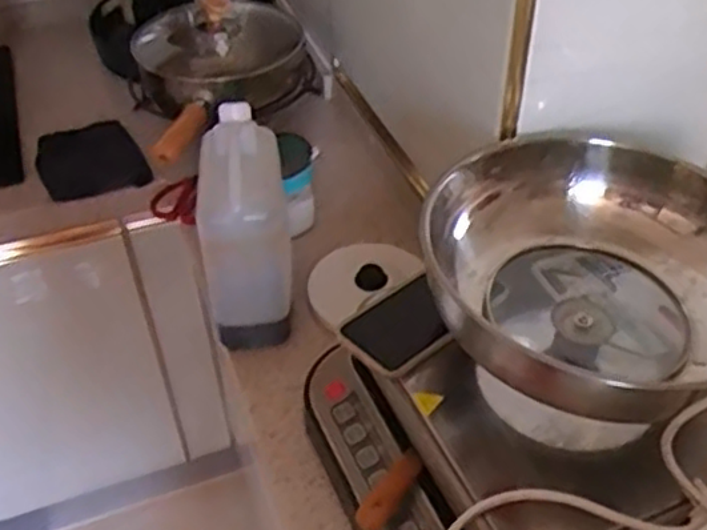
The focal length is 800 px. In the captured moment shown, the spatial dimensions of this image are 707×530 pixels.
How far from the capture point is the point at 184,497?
1.418 m

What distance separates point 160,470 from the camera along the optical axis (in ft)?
4.569

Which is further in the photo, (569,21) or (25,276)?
(25,276)

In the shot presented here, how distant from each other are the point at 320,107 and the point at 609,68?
507mm

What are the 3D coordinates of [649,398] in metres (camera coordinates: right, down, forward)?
(0.206, 0.093, 0.547)

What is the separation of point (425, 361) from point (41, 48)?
85.8cm

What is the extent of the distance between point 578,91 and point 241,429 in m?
0.893

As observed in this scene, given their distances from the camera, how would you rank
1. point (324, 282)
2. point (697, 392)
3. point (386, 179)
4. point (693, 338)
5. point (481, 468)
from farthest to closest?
point (386, 179) > point (324, 282) > point (481, 468) > point (693, 338) > point (697, 392)

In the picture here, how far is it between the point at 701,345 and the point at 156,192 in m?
0.662

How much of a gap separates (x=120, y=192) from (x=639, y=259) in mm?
627

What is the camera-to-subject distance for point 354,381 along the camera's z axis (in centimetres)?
73.9

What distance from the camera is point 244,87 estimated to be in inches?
38.14

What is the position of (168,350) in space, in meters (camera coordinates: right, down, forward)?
(-0.289, 0.134, 1.265)

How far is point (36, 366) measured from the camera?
1.186 meters

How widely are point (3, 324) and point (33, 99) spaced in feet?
1.092

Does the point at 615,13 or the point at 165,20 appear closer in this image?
the point at 615,13

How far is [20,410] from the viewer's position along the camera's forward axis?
3.994 ft

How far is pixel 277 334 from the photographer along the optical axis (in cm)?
82.9

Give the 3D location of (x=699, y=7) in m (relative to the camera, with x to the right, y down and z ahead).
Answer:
(0.297, -0.221, 0.670)

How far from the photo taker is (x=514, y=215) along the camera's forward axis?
2.280 feet

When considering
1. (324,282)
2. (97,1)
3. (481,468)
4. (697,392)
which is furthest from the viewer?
(97,1)

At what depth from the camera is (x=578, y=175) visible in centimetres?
68.6

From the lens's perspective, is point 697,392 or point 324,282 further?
point 324,282
